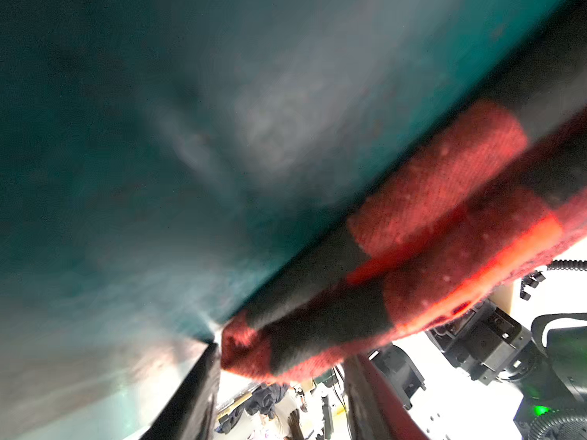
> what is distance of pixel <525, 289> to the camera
It's about 27 centimeters away.
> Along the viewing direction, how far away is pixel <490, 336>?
Roughly 27 centimeters from the viewpoint.
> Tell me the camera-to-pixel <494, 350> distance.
I'd estimate 26 centimeters.
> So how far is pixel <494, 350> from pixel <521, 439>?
Just about 13 centimeters.
